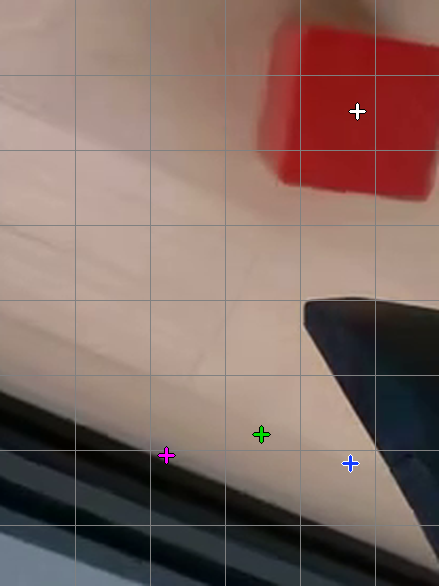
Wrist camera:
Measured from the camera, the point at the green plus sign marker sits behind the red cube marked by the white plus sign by 0.061 m.
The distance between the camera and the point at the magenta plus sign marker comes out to 0.177 m.
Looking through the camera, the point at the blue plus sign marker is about 0.182 m away.
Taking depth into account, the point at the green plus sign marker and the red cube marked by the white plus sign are 0.090 m apart.
